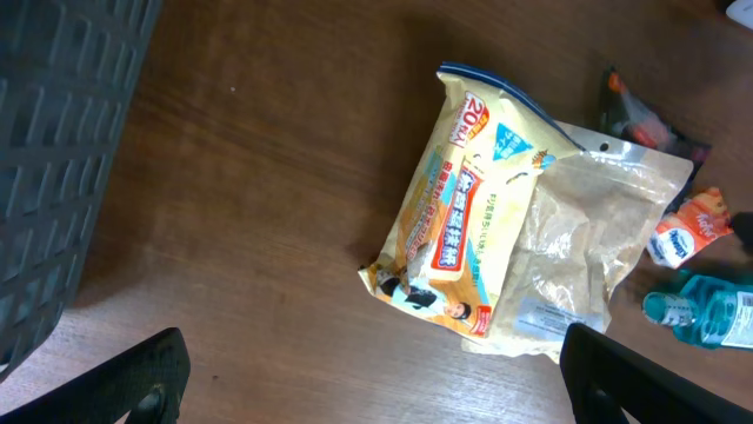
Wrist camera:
Q1. Which way, left or right, should the robot turn its wrist to bring the orange-and-yellow packet @ x=688, y=229 to the middle of the picture?
A1. right

Q2. Does a band rising from the image's bottom edge touch the blue bottle @ x=707, y=312 before it touches the orange-and-yellow packet @ x=688, y=229?
A2. yes

